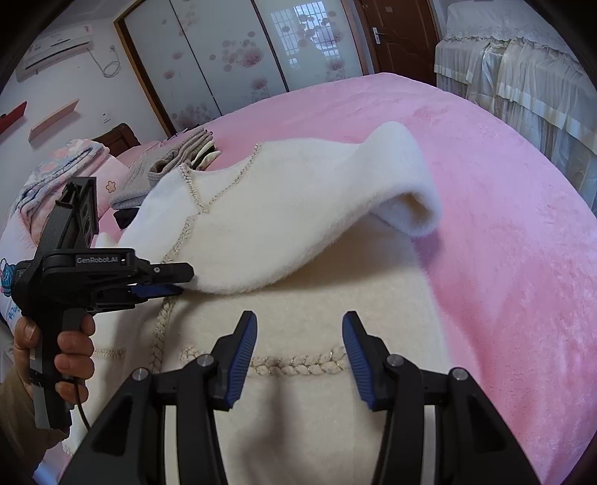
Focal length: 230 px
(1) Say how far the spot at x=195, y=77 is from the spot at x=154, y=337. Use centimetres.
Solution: ~236.0 cm
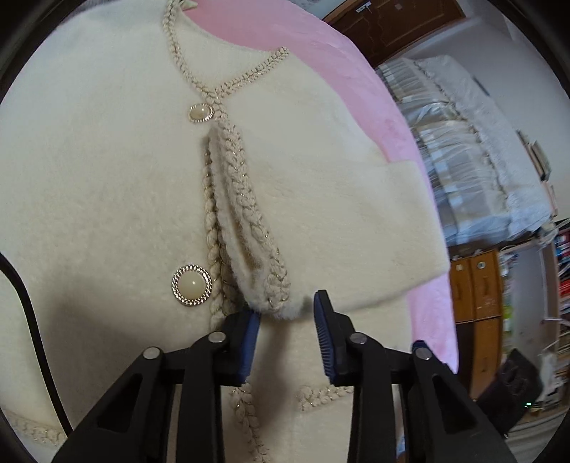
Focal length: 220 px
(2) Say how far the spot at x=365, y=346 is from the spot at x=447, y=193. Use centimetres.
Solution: ~133.9 cm
